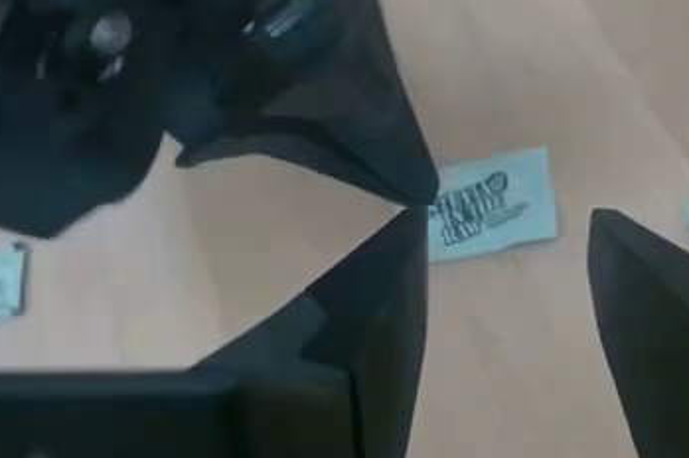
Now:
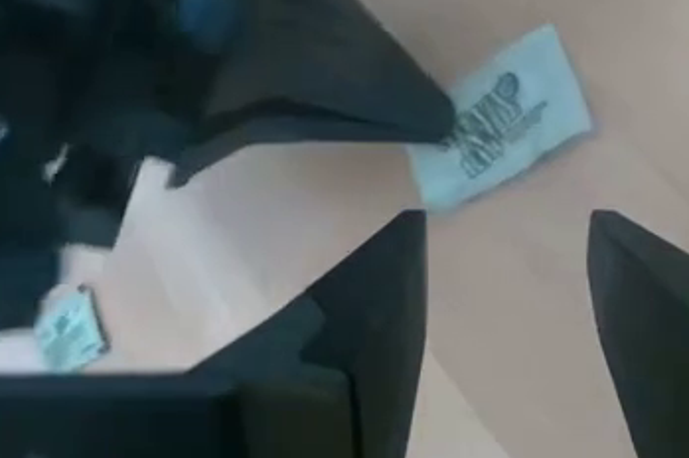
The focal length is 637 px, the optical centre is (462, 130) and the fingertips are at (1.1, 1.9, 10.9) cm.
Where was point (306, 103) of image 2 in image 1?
[333, 137]
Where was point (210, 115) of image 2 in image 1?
[261, 114]
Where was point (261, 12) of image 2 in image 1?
[336, 51]
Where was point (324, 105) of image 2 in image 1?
[345, 144]
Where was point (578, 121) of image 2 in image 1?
[548, 229]
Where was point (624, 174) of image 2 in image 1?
[575, 282]
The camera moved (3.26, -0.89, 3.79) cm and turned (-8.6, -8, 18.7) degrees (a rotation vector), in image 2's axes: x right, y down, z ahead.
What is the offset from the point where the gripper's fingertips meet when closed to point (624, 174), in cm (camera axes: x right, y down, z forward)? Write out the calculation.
Match in image 1: (575, 282)
Lens distortion: small
Corrected for the turn = (575, 282) rotated by (8.6, 8, -18.7) degrees = (694, 130)
Disparity in x = 694 - 624 = 70 px
Pixels from centre = 694 - 462 = 232 px
Depth = (focal length * move right - pixels from centre * move ahead) / disparity = (637 * 3.26 - 232 * 3.79) / 70 = (2076.62 - 879.28) / 70 = 1197.34 / 70 = 17.1 cm
Right of the camera = (x - centre x) * depth / focal length = (624 - 462) * 17.1 / 637 = 4.3 cm
Down from the camera = (y - centre y) * depth / focal length = (174 - 130) * 17.1 / 637 = 1.2 cm
Offset = (right, down, depth) - fingertips = (4.3, 1.2, 17.1) - (1.1, 1.9, 10.9) = (3.2, -0.7, 6.2) cm
Is that point where the fingertips would close? no
